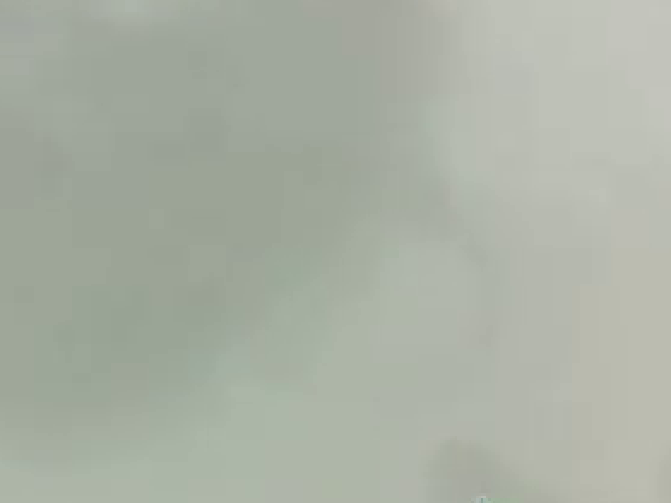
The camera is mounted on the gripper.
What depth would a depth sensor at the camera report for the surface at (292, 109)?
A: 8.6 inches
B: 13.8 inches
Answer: B
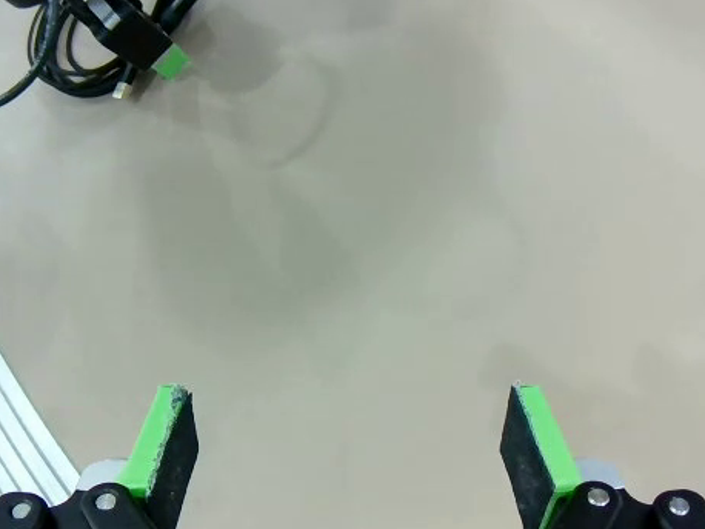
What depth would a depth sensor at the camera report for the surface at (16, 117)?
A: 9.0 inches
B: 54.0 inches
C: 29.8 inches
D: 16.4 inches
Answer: D
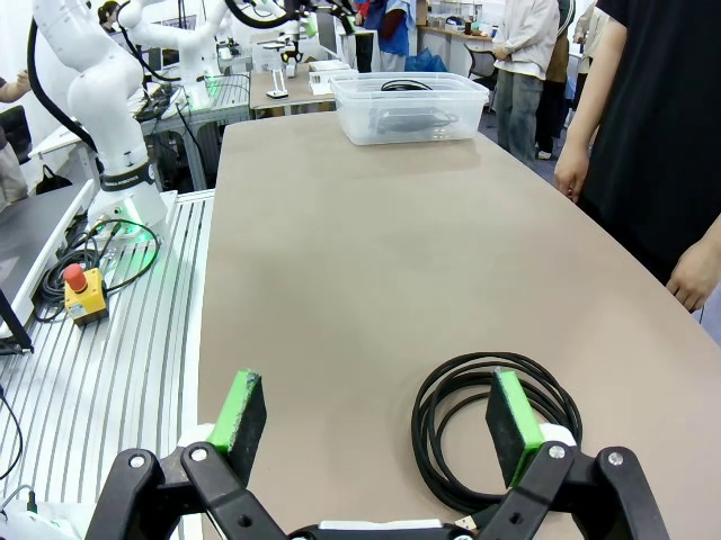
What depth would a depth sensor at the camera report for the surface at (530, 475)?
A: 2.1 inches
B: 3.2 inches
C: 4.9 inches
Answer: B
